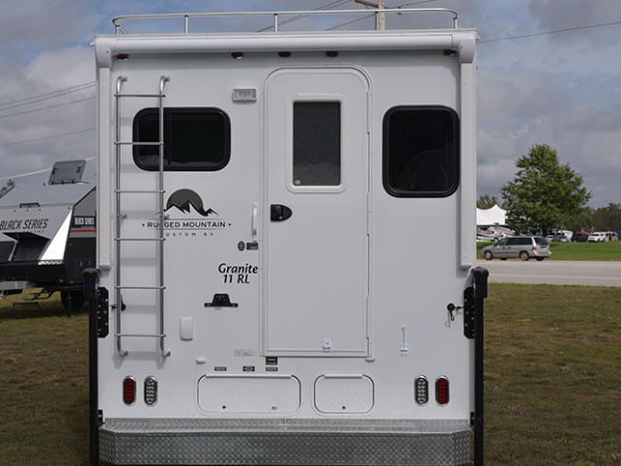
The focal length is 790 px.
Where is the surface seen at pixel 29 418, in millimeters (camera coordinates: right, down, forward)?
(-2822, 1857, 7850)

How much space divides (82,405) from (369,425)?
4.36m

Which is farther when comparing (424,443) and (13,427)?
(13,427)

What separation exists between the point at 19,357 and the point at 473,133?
886 cm

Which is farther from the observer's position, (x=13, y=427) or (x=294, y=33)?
(x=13, y=427)

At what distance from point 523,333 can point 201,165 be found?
10.2 m

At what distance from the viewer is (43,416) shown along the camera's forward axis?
7926mm

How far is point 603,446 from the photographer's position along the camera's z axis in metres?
6.76

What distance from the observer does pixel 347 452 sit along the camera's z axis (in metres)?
4.99

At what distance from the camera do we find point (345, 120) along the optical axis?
5.31m

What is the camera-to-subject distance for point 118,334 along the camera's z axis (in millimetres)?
5212

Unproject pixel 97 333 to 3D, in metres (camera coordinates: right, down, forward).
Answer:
(-1.42, 0.67, 5.22)

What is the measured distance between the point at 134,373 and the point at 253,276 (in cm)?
103

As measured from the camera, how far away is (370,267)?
5280mm

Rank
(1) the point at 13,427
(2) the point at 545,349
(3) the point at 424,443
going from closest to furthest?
(3) the point at 424,443, (1) the point at 13,427, (2) the point at 545,349

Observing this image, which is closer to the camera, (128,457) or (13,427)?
(128,457)

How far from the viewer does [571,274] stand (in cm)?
3043

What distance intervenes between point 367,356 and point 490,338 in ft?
28.3

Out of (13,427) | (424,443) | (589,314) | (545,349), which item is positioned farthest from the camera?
(589,314)

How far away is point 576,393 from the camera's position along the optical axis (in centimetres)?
891

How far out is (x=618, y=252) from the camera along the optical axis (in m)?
53.4

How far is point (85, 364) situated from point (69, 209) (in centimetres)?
572

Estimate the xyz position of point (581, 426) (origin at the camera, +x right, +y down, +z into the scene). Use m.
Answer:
(2.54, 1.82, 7.43)
